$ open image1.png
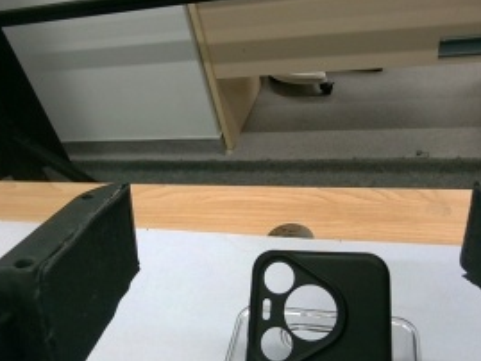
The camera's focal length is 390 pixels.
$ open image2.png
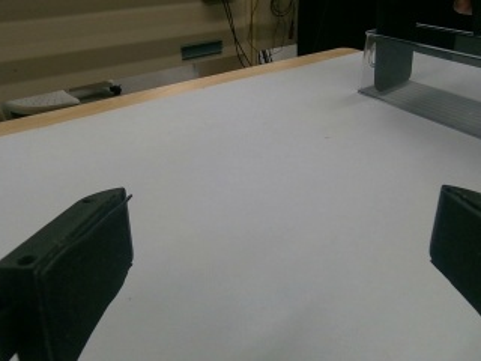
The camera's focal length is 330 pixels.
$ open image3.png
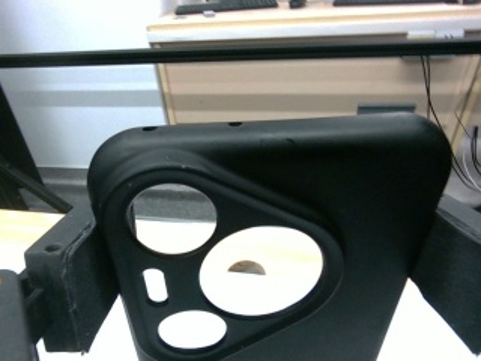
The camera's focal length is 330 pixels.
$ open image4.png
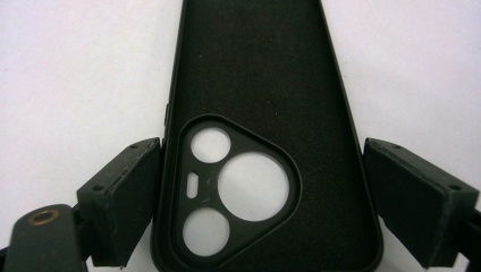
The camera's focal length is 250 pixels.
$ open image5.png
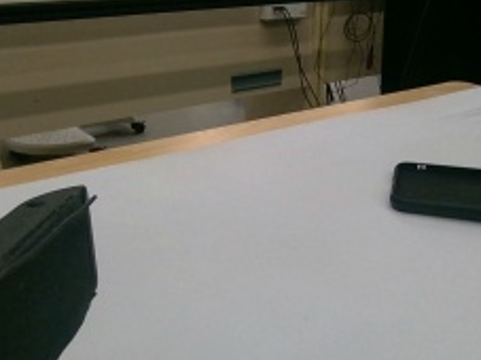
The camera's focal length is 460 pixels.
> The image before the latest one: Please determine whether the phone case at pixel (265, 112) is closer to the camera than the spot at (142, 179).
No
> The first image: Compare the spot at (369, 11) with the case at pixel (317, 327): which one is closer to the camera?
The case at pixel (317, 327)
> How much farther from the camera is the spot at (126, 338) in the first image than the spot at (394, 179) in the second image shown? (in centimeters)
5.4 centimetres
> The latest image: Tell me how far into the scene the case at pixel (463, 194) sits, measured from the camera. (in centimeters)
Roughly 36.2 centimetres
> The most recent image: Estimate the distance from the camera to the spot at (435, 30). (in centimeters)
Roughly 143.2 centimetres
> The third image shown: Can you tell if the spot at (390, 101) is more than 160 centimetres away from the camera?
No
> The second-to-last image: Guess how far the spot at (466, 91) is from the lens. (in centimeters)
Roughly 12.1 centimetres
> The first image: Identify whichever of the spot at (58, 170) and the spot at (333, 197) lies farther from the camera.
The spot at (58, 170)
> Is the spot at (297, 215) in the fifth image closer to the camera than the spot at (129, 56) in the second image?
Yes
